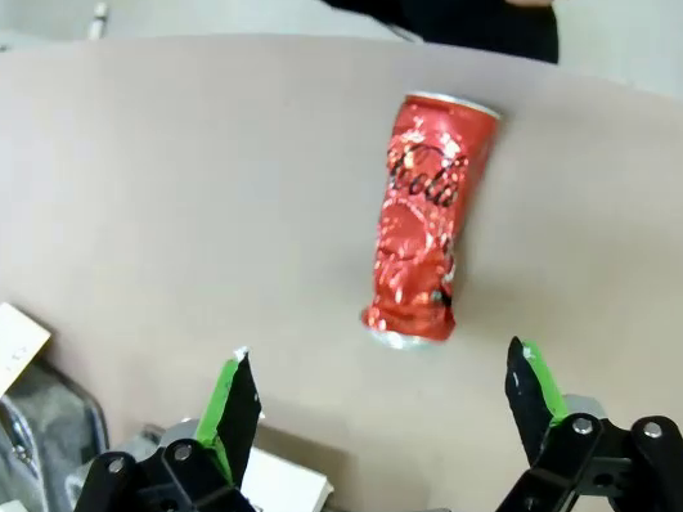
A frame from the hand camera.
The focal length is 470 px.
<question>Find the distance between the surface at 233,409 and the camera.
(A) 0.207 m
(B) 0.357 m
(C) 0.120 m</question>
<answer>(C) 0.120 m</answer>
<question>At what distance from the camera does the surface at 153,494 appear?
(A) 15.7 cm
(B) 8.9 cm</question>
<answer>(B) 8.9 cm</answer>
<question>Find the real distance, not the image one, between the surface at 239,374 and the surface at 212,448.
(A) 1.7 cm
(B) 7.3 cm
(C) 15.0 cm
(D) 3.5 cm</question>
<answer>(D) 3.5 cm</answer>
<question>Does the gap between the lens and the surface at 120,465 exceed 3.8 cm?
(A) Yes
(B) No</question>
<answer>(A) Yes</answer>
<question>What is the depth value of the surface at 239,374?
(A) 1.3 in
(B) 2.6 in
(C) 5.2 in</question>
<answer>(C) 5.2 in</answer>
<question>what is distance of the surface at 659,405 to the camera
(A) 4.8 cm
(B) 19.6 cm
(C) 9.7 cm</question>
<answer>(B) 19.6 cm</answer>
